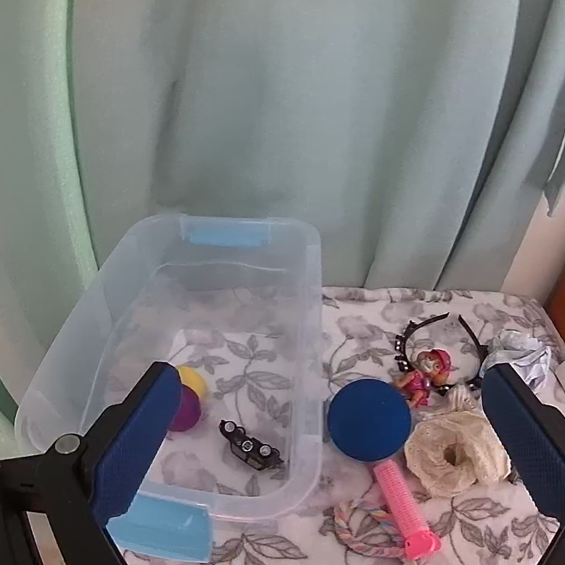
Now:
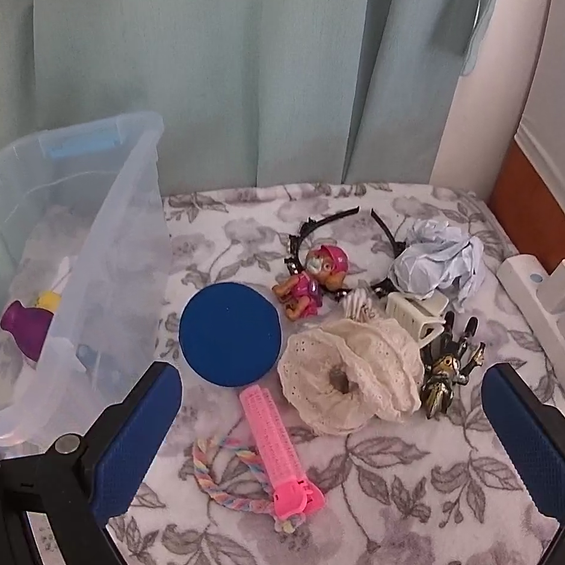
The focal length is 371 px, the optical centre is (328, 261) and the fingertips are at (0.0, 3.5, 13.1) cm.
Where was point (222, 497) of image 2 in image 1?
[361, 547]
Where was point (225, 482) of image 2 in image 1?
[360, 535]
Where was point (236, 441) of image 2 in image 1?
[369, 503]
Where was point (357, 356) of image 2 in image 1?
[475, 438]
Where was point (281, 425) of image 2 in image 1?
[408, 490]
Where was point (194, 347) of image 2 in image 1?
[336, 428]
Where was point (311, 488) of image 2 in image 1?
[432, 536]
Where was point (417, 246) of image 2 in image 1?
[502, 352]
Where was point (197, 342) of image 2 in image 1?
[339, 424]
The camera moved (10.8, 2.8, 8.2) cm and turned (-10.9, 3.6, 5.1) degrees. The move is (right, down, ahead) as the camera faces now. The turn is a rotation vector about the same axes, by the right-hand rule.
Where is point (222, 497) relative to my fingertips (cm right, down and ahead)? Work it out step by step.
In image 1: (361, 547)
Lens distortion: too large to triangulate
Depth ≈ 22.1 cm
Right of the camera ≈ -7.7 cm
Down from the camera ≈ 17.1 cm
Offset = (right, down, depth) - fingertips = (-7.7, 17.1, 22.1) - (0.0, 3.5, 13.1) = (-7.7, 13.6, 9.0) cm
Between the fingers? no
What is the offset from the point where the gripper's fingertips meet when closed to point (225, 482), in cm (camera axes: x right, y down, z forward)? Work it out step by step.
In image 1: (360, 535)
Lens distortion: too large to triangulate
Depth ≈ 23.6 cm
Right of the camera ≈ -7.7 cm
Down from the camera ≈ 16.6 cm
Offset = (right, down, depth) - fingertips = (-7.7, 16.6, 23.6) - (0.0, 3.5, 13.1) = (-7.7, 13.1, 10.5) cm
Between the fingers? no
